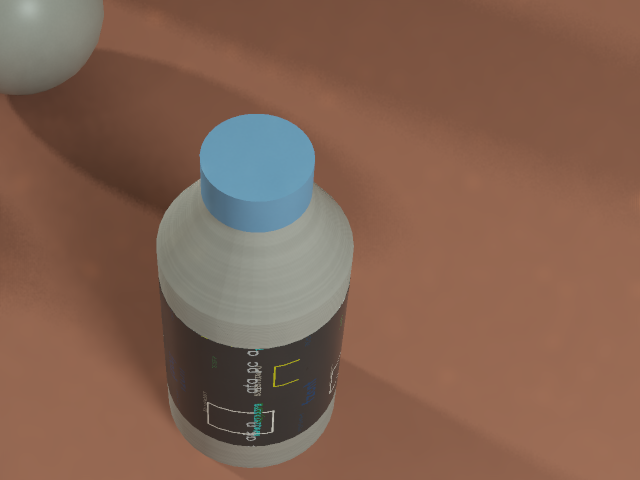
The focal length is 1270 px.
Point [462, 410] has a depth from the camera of 43 centimeters.
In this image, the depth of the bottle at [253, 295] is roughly 34 centimeters.
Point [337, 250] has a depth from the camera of 35 centimeters.
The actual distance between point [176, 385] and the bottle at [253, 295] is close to 7 centimeters.
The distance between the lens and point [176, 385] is 39 centimeters.
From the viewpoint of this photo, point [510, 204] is 48 centimeters away.
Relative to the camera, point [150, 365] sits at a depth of 43 centimeters.
